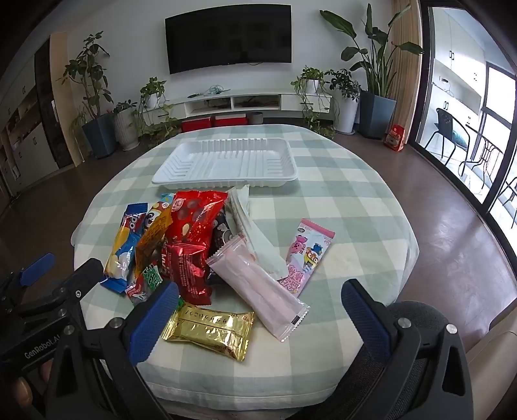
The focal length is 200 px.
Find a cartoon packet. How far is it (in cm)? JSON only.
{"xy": [311, 242], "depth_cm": 23.5}
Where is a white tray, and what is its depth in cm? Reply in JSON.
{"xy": [257, 162], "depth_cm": 43.1}
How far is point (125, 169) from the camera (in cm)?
45.2
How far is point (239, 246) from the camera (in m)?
0.195
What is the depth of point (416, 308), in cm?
15.9
